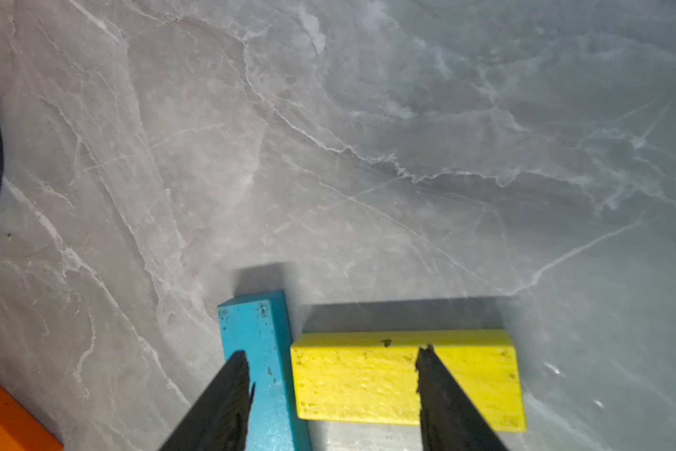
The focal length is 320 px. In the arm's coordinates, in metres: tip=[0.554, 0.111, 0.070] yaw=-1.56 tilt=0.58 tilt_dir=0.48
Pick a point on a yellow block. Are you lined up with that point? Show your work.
Yellow block: at (355, 376)
Going straight down, the gripper lands at: (370, 311)
Gap right in the picture ≈ -0.003 m
Gap up in the picture ≈ -0.020 m
Picture right, in the arm's axes = (cos(yaw), sin(yaw)) = (cos(-1.56), sin(-1.56)) = (0.011, -1.000)
Picture up, in the arm's axes = (-sin(yaw), cos(yaw)) = (1.000, 0.011)
Move = gap right * picture right + gap up * picture up = -0.003 * (0.011, -1.000) + (-0.020) * (1.000, 0.011) = (-0.020, 0.003) m
New position = tip + move = (0.554, 0.111) + (-0.020, 0.003) = (0.534, 0.114) m
Length of the move = sqrt((-0.020)^2 + 0.003^2) = 0.02022 m
Lined up (within 0.02 m)? 0.02022 >= 0.02, so no
